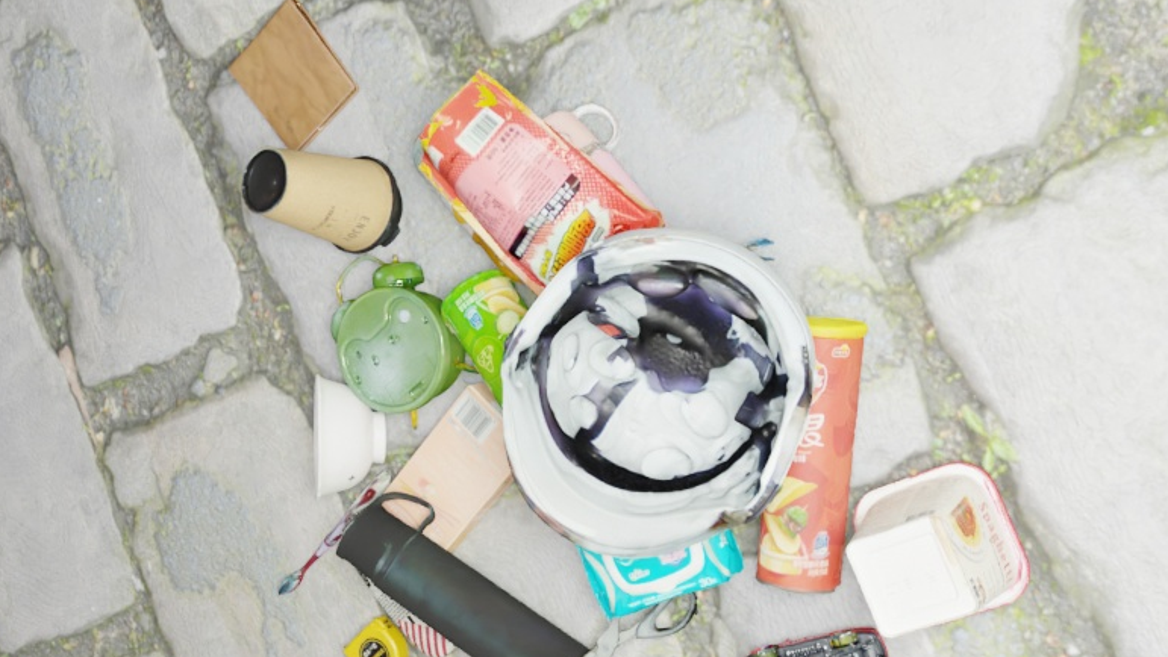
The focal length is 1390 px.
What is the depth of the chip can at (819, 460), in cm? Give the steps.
Opposite edges: (826, 318), (796, 591)
Real size across the view ≈ 21.9 cm
Size in the image = √((826 - 796)² + (591 - 318)²) = 275 px
Distance = focal length · real size / size in the image = 1390 · 21.9 / 275 = 110.7 cm
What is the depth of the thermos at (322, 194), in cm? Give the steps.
Opposite edges: (242, 195), (403, 208)
Real size across the view ≈ 14.6 cm
Size in the image = √((403 - 242)² + (208 - 195)²) = 162 px
Distance = focal length · real size / size in the image = 1390 · 14.6 / 162 = 125.3 cm
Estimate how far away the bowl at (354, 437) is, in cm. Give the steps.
Opposite edges: (323, 376), (323, 496)
Real size across the view ≈ 11.3 cm
Size in the image = 496 - 376 = 120 px
Distance = focal length · real size / size in the image = 1390 · 11.3 / 120 = 130.9 cm
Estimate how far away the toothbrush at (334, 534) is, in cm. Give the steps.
Opposite edges: (377, 489), (281, 594)
Real size across the view ≈ 14.1 cm
Size in the image = √((377 - 281)² + (594 - 489)²) = 142 px
Distance = focal length · real size / size in the image = 1390 · 14.1 / 142 = 138.0 cm
